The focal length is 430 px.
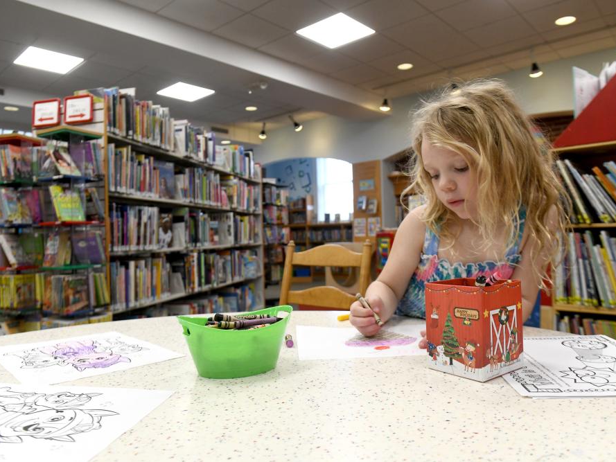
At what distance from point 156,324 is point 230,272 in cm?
338

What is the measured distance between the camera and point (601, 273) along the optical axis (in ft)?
6.61

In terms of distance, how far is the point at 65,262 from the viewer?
2537 millimetres

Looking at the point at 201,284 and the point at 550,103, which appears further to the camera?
the point at 550,103

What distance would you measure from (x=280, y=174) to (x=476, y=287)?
10.5 m

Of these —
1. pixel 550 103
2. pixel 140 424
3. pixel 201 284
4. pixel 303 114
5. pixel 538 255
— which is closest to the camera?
pixel 140 424

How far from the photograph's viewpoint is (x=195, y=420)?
1.83ft

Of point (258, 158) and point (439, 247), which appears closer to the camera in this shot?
point (439, 247)

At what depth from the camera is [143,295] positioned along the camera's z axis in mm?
3093

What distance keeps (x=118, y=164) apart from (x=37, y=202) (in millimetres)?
519

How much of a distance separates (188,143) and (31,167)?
123 centimetres

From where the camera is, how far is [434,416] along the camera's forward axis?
0.55 m

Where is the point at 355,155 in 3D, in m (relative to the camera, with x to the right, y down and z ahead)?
(0.87, -1.37, 7.72)

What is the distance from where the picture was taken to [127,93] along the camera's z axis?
2.98 meters

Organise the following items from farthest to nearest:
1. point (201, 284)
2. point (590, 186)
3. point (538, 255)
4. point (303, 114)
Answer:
point (303, 114) > point (201, 284) > point (590, 186) > point (538, 255)

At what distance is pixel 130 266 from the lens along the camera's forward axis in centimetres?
298

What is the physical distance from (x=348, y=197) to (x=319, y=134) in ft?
6.53

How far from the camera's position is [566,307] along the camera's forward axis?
211cm

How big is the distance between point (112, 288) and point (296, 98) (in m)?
4.31

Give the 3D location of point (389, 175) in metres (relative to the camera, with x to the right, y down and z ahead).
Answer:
(1.44, -0.97, 7.47)

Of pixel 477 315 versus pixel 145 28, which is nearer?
pixel 477 315

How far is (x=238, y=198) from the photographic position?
188 inches

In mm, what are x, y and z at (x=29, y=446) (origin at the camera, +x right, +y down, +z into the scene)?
(-318, 246, 493)
